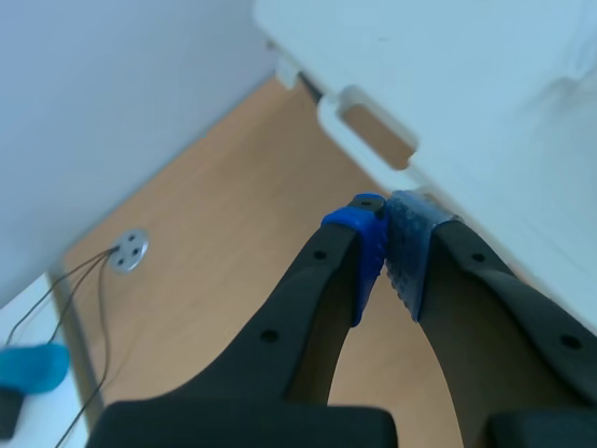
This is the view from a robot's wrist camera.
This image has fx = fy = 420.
Query: Would a 5 in slot accommodate the metal plate at (132, 243) widthwise? Return a boolean.
Result: true
